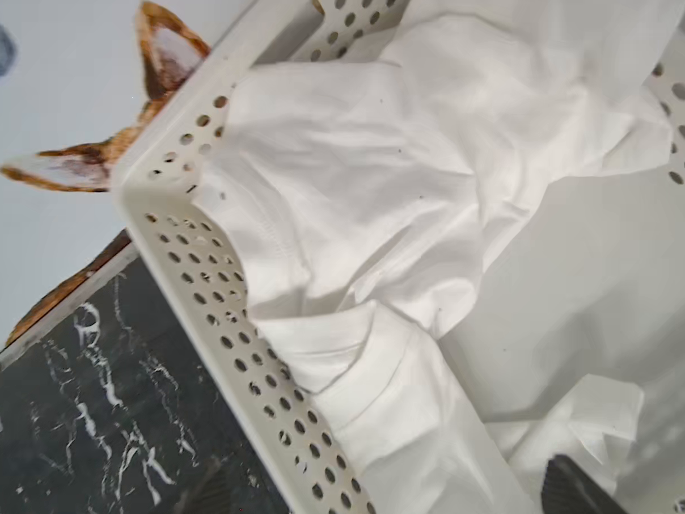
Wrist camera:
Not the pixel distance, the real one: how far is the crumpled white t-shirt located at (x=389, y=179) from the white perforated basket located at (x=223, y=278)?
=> 123 mm
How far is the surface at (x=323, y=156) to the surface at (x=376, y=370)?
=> 116 mm
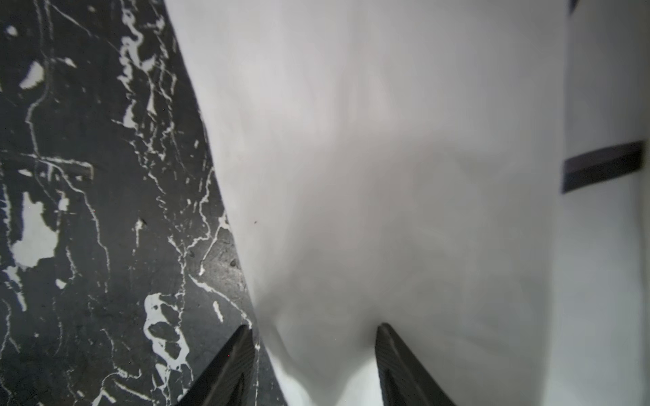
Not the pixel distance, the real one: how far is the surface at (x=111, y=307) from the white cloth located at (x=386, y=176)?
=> 149 mm
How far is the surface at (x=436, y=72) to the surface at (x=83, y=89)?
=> 140 mm
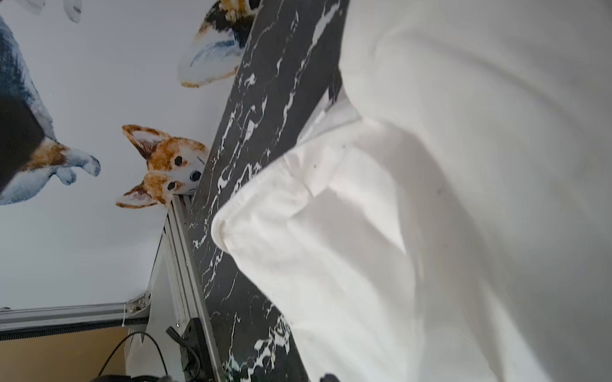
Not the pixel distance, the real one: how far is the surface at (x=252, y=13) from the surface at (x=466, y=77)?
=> 328 mm
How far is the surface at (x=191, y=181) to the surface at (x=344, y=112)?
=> 379 mm
